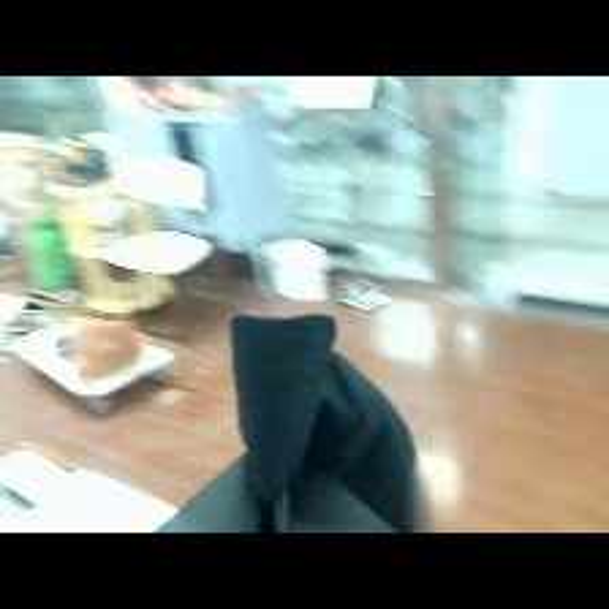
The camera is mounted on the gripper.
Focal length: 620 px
Give me the depth of pixel x=99, y=485. Report lengths in cm.
about 107.2 cm
Which is further into the scene, pixel x=93, y=482 or pixel x=207, y=515?
pixel x=93, y=482
how far is pixel x=93, y=482 from pixel x=99, y=485 in real life
Report lengths in cm.
about 1.4 cm
